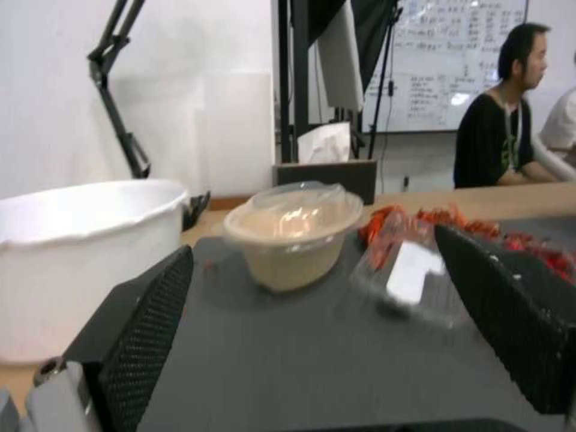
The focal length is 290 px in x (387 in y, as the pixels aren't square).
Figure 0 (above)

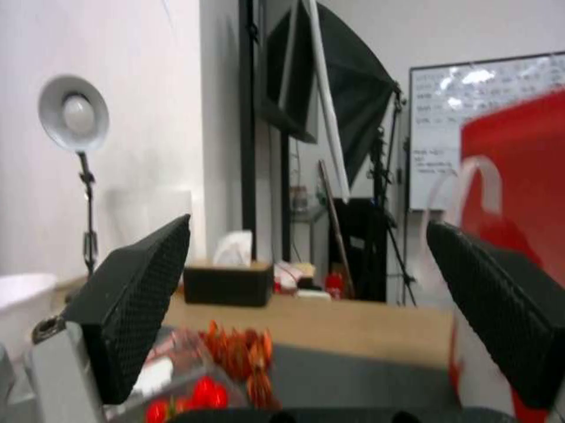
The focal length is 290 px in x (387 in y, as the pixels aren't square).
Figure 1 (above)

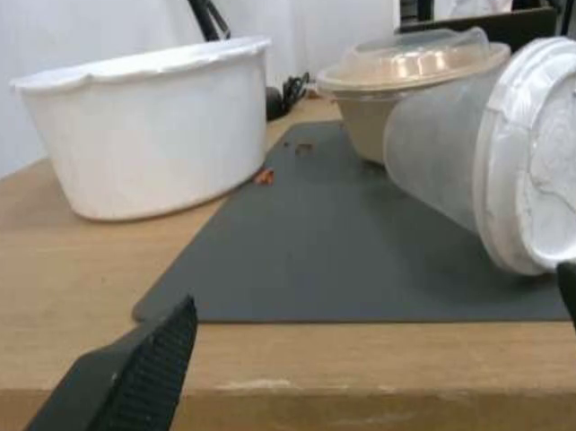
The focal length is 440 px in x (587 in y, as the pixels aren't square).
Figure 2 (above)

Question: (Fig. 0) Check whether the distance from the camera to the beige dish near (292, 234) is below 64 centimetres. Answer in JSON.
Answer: {"result": true}

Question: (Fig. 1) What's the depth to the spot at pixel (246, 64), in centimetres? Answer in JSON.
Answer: {"result_cm": 93.0}

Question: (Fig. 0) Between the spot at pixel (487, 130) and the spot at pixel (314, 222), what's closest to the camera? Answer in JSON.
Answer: {"result": "spot at pixel (314, 222)"}

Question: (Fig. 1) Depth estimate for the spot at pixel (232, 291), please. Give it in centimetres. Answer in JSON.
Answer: {"result_cm": 75.0}

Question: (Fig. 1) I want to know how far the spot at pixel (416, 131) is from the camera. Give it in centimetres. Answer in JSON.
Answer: {"result_cm": 241.5}

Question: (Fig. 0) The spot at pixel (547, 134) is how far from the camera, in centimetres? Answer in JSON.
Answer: {"result_cm": 191.6}

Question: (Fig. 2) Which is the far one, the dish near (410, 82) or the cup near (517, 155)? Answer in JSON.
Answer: {"result": "dish"}

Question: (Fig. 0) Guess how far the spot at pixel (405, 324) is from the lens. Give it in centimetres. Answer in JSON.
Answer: {"result_cm": 28.8}

